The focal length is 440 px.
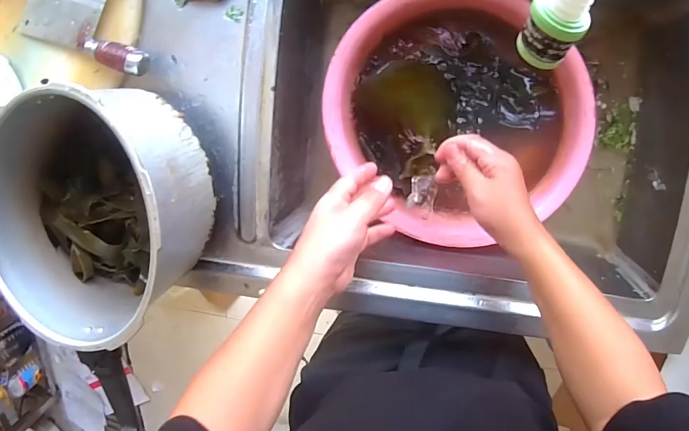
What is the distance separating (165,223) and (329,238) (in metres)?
0.151

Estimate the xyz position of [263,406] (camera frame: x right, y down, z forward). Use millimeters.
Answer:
(-74, 169, 364)

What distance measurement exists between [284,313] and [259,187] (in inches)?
7.36

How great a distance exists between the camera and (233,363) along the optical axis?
0.351 m

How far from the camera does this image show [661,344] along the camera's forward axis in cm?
45.3

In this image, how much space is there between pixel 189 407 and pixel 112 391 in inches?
7.35

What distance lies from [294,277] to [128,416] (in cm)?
29.7

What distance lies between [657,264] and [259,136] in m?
0.520

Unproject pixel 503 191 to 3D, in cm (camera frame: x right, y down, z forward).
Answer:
(15.0, -2.6, 40.1)

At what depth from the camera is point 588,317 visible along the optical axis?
333mm

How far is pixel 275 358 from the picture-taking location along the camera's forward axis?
370 mm

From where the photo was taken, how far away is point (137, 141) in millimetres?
353

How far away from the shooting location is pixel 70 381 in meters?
1.733

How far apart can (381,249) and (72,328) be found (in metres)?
0.406

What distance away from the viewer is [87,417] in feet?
5.784

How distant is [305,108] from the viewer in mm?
640

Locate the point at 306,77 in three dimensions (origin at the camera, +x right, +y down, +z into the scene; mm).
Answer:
(-54, -200, 614)

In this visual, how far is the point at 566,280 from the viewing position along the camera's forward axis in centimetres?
35.3
